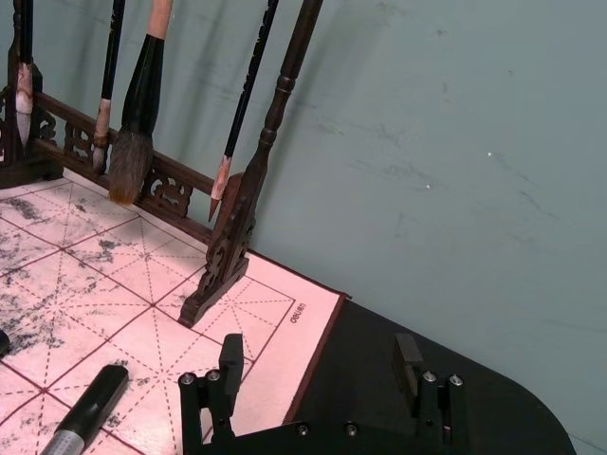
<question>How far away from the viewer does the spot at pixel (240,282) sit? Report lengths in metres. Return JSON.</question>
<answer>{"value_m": 0.377}</answer>
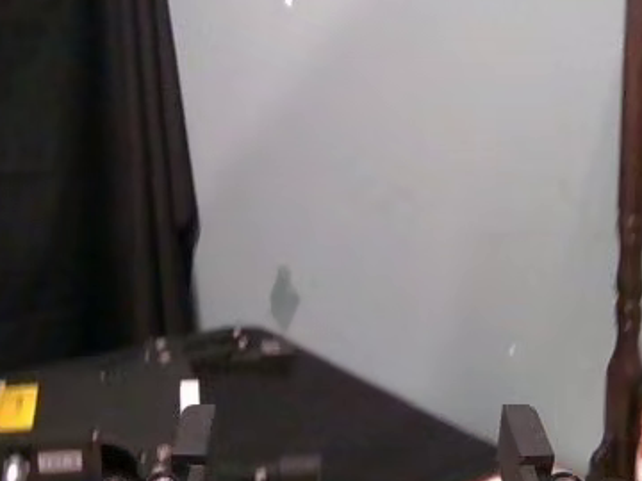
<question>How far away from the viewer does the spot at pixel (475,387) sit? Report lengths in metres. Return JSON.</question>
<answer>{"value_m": 0.539}</answer>
